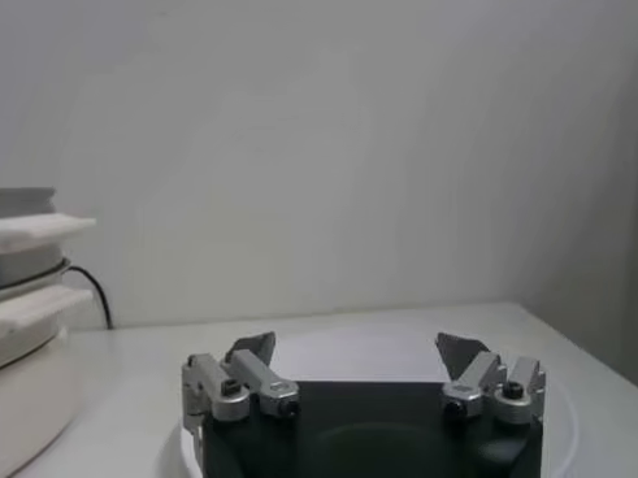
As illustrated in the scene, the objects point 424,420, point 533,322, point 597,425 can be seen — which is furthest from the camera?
point 533,322

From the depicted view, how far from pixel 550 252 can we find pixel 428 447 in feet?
2.051

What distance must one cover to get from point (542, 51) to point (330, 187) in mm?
368

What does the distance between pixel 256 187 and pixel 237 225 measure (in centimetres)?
6.5

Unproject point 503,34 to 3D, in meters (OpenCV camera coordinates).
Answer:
(0.267, -0.296, 0.601)

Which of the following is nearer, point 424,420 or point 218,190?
point 424,420

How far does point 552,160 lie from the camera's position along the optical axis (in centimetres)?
63.1

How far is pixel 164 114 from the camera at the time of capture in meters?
0.630

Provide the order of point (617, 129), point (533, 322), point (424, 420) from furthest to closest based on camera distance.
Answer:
point (617, 129)
point (533, 322)
point (424, 420)

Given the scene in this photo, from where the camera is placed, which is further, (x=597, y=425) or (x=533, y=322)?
(x=533, y=322)

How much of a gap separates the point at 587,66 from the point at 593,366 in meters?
0.443

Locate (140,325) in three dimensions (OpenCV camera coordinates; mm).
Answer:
(-280, 136, 680)

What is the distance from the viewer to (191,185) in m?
0.644

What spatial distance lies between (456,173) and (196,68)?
41.1cm

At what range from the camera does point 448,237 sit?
65.1 cm

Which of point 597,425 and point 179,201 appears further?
point 179,201

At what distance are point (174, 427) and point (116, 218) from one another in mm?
377

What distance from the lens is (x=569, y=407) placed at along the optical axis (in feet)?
1.015

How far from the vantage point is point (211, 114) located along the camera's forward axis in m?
0.627

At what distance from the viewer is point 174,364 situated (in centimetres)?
52.5

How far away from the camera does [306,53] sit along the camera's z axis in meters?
0.609

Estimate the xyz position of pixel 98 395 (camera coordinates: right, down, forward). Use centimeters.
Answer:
(-23.6, 16.7, 46.2)

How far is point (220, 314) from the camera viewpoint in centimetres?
67.4
